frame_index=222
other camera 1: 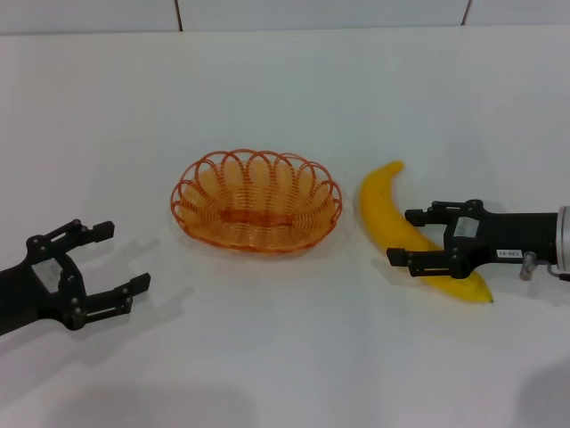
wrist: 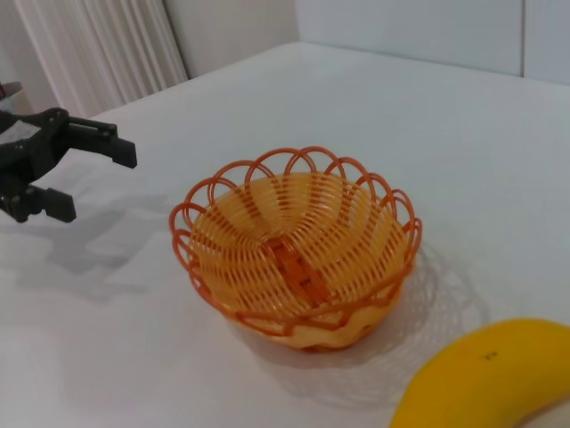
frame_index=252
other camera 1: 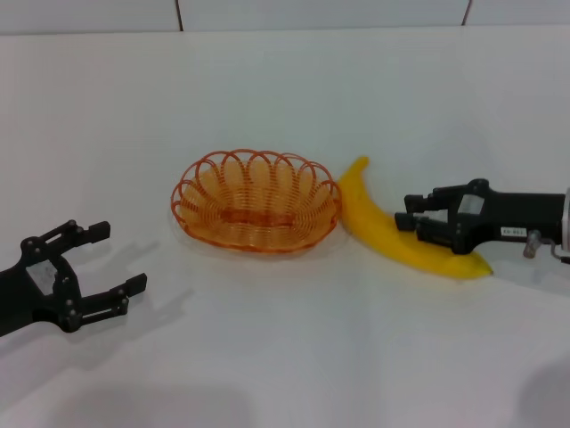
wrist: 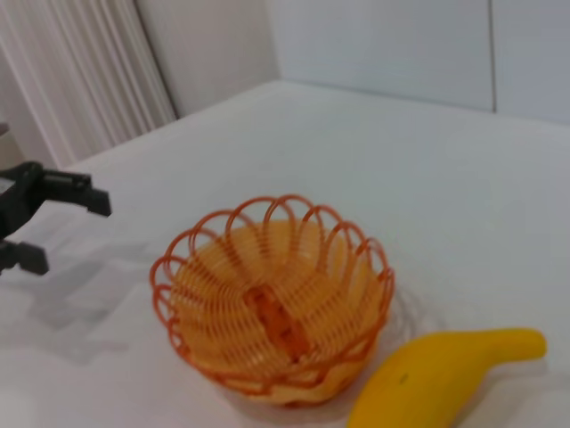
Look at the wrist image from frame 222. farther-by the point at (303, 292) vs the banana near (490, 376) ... 83 millimetres
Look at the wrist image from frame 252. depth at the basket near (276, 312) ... 329 millimetres
